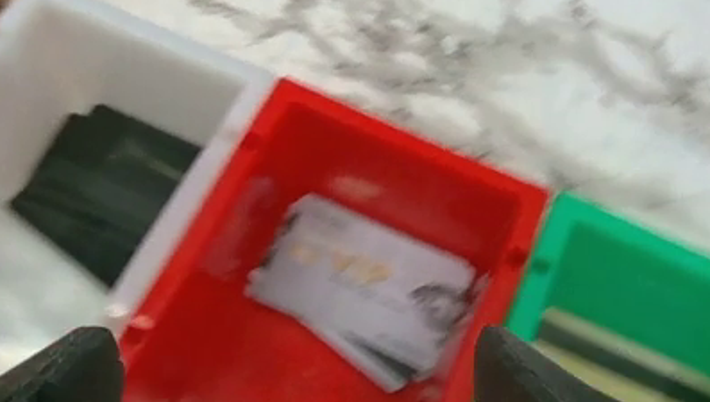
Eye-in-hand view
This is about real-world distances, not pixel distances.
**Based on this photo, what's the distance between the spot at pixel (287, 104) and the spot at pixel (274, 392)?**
Roughly 124 millimetres in a straight line.

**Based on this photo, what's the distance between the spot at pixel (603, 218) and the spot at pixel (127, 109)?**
Roughly 226 millimetres in a straight line.

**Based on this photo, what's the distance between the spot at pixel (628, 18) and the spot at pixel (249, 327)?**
Roughly 282 millimetres in a straight line.

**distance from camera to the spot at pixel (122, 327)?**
Close to 265 millimetres.

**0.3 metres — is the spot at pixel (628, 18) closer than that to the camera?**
nope

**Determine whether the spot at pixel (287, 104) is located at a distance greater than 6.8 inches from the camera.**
yep

